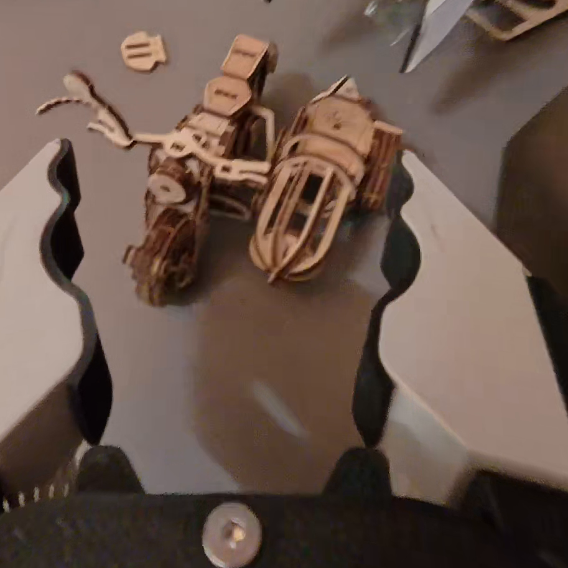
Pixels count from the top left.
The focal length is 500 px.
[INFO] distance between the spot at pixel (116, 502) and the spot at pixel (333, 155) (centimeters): 16
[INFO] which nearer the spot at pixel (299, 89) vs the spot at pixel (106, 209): spot at pixel (106, 209)
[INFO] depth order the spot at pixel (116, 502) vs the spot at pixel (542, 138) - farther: spot at pixel (542, 138)
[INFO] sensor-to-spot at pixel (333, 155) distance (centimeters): 19
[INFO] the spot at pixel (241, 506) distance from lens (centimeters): 6
